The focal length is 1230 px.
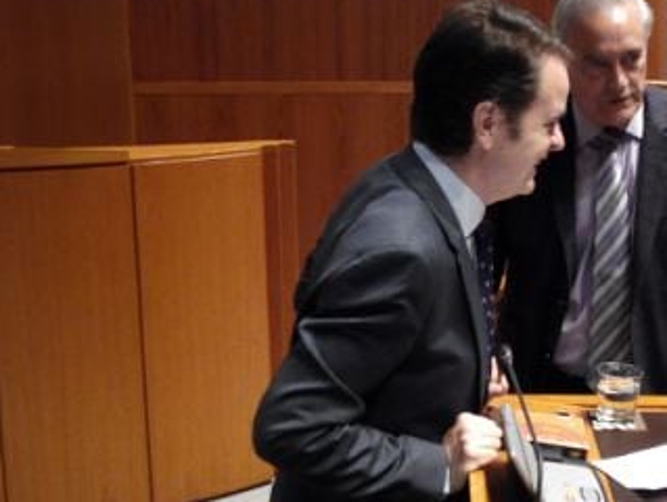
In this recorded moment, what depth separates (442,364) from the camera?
1.74 m

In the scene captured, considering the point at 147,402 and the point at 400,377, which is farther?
the point at 147,402

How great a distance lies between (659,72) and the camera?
4410 millimetres

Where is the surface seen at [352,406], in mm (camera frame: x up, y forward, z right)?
(-208, 1652, 26)

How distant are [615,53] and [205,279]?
170cm

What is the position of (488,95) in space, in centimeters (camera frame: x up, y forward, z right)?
(22, 171, 22)

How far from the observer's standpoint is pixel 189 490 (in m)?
3.79

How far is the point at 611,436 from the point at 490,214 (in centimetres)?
60

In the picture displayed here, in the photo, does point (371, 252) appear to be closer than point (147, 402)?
Yes

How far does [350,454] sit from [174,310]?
2.09m

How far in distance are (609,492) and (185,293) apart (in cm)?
204

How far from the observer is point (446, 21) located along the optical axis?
5.71 feet

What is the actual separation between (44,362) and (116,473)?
15.5 inches

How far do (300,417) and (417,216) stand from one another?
32 cm

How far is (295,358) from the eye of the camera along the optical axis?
5.45ft

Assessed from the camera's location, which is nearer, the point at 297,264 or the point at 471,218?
the point at 471,218

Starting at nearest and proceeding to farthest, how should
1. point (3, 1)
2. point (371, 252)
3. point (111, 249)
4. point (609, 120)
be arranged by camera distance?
point (371, 252)
point (609, 120)
point (111, 249)
point (3, 1)

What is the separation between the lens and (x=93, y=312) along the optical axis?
3.59 meters

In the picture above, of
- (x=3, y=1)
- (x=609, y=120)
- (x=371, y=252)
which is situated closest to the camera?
(x=371, y=252)

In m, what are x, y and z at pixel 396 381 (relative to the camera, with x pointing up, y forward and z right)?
(-0.18, 1.73, 0.09)

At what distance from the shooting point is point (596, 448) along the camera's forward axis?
200cm

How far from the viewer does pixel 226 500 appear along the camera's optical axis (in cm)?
384

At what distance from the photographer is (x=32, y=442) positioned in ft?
11.9
